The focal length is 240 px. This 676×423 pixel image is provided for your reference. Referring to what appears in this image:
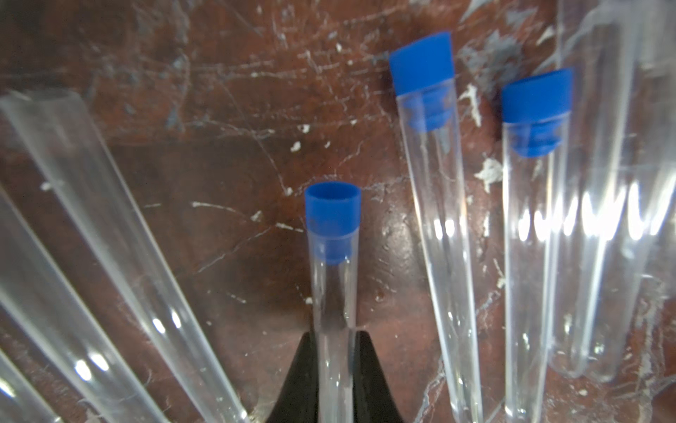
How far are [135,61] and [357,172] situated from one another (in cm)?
7.2

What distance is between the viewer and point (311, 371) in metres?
0.073

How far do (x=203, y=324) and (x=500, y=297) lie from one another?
0.416 feet

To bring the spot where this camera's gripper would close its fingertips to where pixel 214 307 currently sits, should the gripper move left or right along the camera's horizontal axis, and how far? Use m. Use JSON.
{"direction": "left", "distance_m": 0.051}

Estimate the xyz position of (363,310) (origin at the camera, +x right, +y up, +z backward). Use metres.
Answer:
(0.011, -0.040, -0.101)

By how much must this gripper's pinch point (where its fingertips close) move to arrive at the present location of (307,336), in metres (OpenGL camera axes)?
(-0.011, 0.006, 0.006)

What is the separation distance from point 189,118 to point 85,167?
0.126 feet

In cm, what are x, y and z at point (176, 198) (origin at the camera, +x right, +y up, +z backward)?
(-5.5, 0.4, -8.2)

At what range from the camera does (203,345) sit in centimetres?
10.5

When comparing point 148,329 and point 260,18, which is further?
point 148,329

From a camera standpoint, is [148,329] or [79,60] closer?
[79,60]

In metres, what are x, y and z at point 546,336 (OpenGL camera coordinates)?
(0.096, -0.053, -0.108)

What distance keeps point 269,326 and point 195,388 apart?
2.06 inches

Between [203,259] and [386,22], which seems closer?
[386,22]

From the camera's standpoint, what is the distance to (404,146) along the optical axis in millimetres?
78

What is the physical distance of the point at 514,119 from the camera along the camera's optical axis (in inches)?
2.65

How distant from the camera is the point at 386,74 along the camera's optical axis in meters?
0.071

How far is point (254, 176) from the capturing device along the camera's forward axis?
0.263 feet

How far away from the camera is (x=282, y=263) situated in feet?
0.302

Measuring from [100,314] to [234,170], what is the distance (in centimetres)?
8.4

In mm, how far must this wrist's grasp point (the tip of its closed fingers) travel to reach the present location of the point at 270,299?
32

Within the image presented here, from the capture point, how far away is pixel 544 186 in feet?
0.267

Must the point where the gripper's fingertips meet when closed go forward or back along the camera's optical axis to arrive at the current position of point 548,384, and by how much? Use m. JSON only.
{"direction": "forward", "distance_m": 0.027}

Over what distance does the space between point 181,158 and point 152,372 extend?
9.8 cm

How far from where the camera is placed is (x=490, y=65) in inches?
2.79
